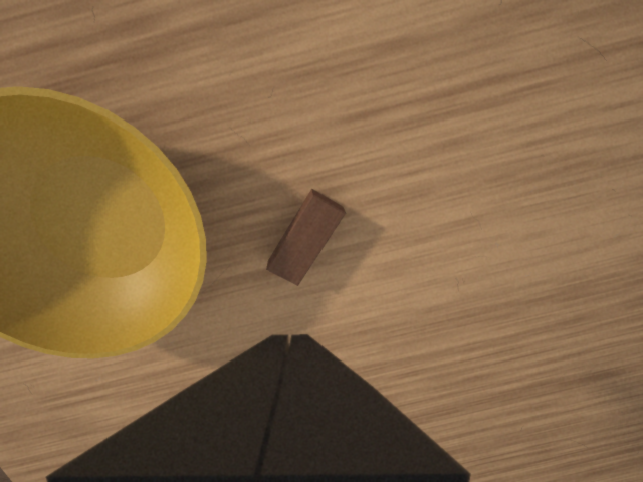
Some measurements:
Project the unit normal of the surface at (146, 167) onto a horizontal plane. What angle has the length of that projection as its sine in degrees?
39 deg.
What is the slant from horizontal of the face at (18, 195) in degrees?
33 deg.
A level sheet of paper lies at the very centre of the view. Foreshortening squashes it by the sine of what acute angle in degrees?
69 deg.
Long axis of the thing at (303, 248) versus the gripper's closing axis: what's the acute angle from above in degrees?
58 deg.
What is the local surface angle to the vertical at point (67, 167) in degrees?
90 deg.
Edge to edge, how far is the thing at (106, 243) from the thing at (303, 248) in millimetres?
35 mm.
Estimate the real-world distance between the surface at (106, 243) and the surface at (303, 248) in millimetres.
110 mm.
